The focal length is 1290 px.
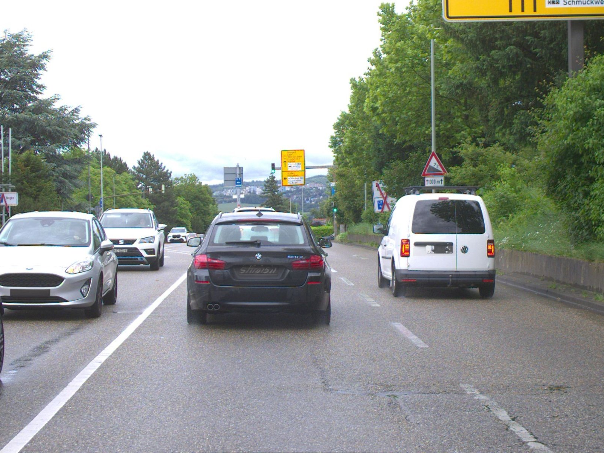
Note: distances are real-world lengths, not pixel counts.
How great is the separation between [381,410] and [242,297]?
5.97 m

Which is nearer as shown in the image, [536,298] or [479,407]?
[479,407]

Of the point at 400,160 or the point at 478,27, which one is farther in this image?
the point at 400,160

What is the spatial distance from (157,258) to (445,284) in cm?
1256

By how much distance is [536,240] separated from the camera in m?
27.7

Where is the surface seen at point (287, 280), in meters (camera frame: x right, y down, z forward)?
(-0.18, 0.63, 15.32)

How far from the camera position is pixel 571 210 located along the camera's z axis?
87.2 feet

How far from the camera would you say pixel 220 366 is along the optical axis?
38.7 ft

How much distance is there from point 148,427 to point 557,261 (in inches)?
702

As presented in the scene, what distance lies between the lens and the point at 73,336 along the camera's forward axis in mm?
14258

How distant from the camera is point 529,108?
2832 centimetres

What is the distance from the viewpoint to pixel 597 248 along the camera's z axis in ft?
73.3

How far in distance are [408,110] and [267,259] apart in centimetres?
3609

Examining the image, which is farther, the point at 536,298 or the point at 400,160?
the point at 400,160

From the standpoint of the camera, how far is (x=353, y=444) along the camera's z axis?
26.9ft

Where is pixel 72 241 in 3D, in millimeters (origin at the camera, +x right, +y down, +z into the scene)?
(-3220, 200, 18092)

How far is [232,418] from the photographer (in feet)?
30.3

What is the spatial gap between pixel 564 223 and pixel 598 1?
5.48 metres

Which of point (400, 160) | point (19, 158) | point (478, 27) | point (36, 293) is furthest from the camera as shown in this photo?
point (19, 158)

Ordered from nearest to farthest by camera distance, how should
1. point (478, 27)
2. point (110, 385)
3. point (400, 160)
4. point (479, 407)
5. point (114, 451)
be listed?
point (114, 451) < point (479, 407) < point (110, 385) < point (478, 27) < point (400, 160)

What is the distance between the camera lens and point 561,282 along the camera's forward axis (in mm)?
23467

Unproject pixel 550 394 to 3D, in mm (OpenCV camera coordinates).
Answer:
(2004, 1341, 10449)

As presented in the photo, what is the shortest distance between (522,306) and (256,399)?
399 inches
